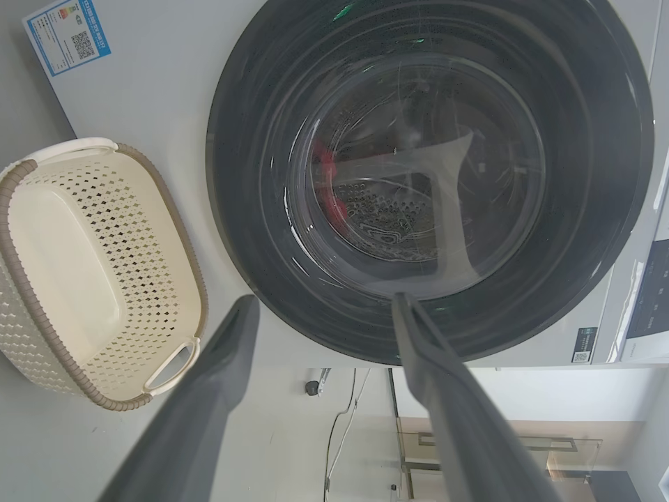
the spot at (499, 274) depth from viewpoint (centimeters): 43
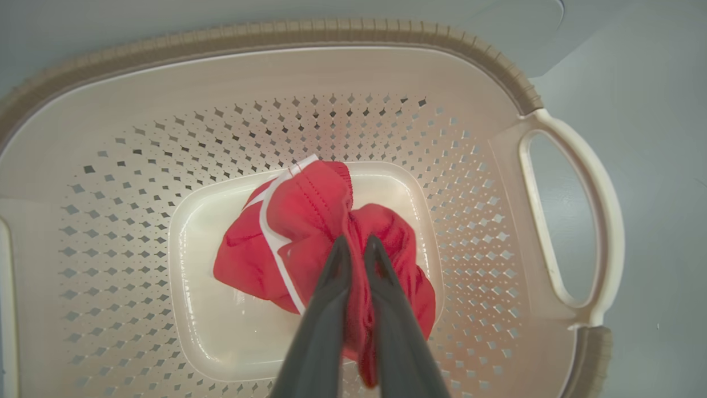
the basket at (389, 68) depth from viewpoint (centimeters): 16
